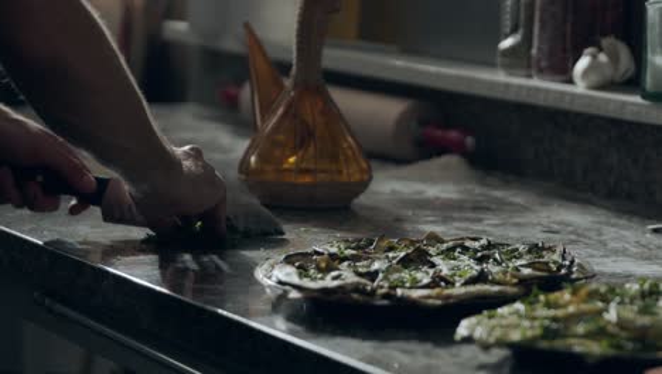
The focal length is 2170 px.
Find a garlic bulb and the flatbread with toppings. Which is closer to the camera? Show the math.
Garlic bulb: at (618, 58), depth: about 267.3 cm
Flatbread with toppings: at (420, 271), depth: about 203.1 cm
Depths: 203.1 < 267.3
Closer: flatbread with toppings
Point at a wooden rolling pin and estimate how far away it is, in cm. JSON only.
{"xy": [382, 122], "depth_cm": 298.4}
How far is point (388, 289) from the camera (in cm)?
195.3
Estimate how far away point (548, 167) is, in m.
2.833
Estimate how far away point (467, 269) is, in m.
2.016
